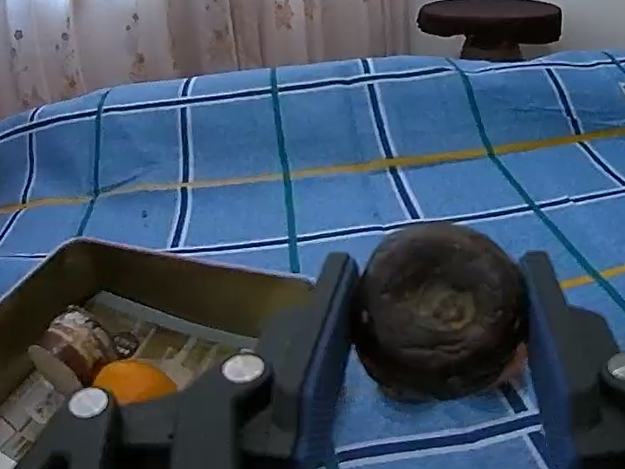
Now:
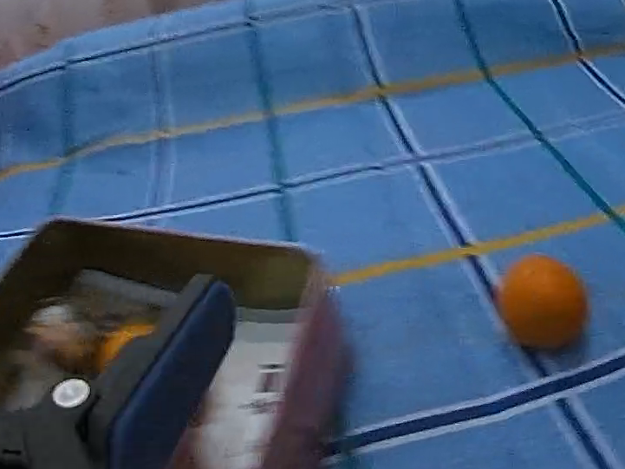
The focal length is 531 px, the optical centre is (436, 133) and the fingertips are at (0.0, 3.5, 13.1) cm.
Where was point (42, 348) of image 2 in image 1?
[62, 352]
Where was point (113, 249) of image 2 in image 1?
[131, 275]
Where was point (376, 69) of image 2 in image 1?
[388, 142]
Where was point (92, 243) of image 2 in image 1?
[110, 269]
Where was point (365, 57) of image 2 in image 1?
[378, 131]
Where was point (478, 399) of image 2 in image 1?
[457, 428]
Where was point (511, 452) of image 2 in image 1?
out of view
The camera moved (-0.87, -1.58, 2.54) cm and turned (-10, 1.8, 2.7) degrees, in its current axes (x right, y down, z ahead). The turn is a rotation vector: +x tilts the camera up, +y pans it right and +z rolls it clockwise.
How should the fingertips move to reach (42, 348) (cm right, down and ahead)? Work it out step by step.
Same point in image 1: (62, 352)
Lens distortion: large, but it has little effect on this depth
Corrected for the turn = (62, 352) rotated by (10, -1.8, -2.7) degrees = (67, 270)
Parallax in y = 270 - 348 = -78 px
Pixels from centre = 270 - 133 = 137 px
Depth = (focal length · move down - pixels from centre · move ahead) / parallax = (531 · (-1.58) - 137 · 2.54) / (-78) = (-838.98 - 347.98) / (-78) = -1186.96 / (-78) = 15.2 cm
Right of the camera ≈ -15.4 cm
Down from the camera ≈ 8.4 cm
Offset = (right, down, depth) - fingertips = (-15.4, 8.4, 15.2) - (0.0, 3.5, 13.1) = (-15.4, 4.9, 2.1) cm
Between the fingers? no
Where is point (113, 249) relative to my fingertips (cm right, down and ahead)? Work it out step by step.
Same point in image 1: (131, 275)
Lens distortion: too large to triangulate
Depth by eye ≈ 20.1 cm
Right of the camera ≈ -14.4 cm
Down from the camera ≈ 5.2 cm
Offset = (right, down, depth) - fingertips = (-14.4, 5.2, 20.1) - (0.0, 3.5, 13.1) = (-14.4, 1.7, 7.0) cm
Between the fingers? no
